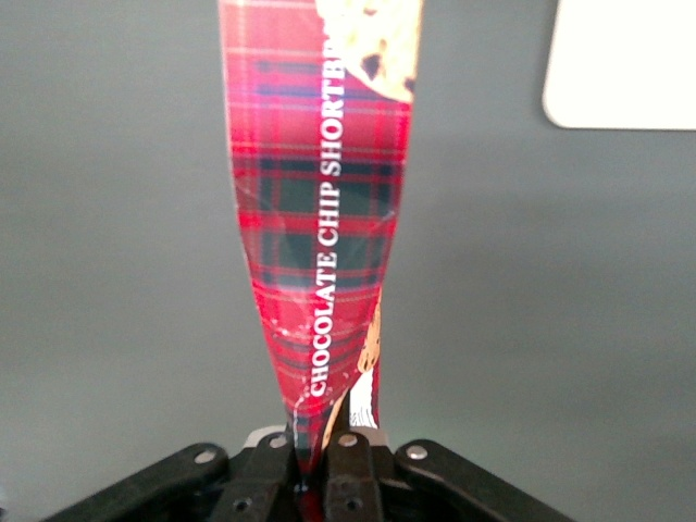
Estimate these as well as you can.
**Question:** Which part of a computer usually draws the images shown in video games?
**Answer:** The graphics card (GPU)

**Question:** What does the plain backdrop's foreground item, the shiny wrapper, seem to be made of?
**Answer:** Thin plastic film

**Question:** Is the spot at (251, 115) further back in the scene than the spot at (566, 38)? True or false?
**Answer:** False.

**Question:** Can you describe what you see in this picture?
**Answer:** A black gripper at the bottom holds a red tartan chocolate chip shortbread wrapper against a plain grey surface, with part of a white object in the upper right corner.

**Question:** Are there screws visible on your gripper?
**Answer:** Yes, several screw heads can be seen on it.

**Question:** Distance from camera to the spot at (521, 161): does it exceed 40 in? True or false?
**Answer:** False.

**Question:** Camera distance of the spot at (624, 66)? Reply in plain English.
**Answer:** 16.6 in, roughly.

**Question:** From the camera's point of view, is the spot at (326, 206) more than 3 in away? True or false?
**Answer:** True.

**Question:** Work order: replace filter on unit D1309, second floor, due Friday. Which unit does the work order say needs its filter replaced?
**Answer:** The work order lists unit D1309.

